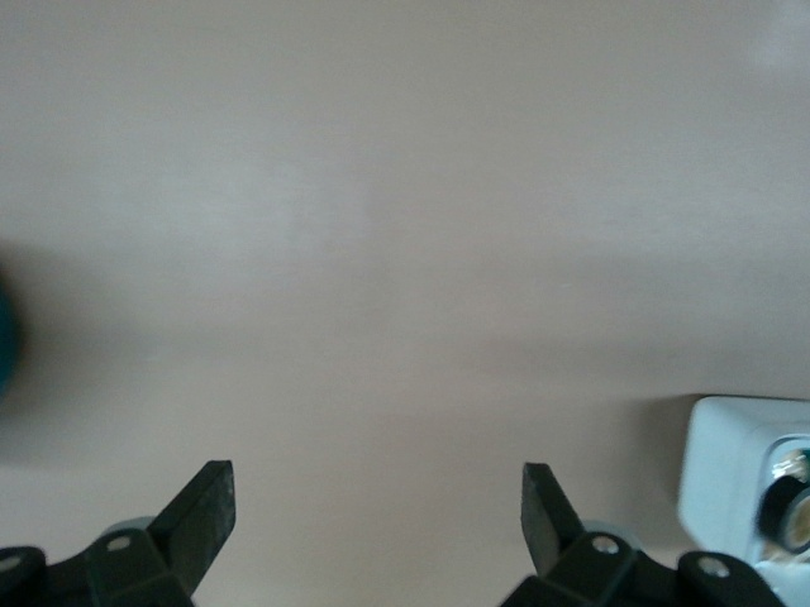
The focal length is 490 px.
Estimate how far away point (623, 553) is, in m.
0.10
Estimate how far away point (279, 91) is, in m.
0.46
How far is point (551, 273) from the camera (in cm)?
47.9
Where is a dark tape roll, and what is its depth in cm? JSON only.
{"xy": [786, 502], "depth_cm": 36.7}
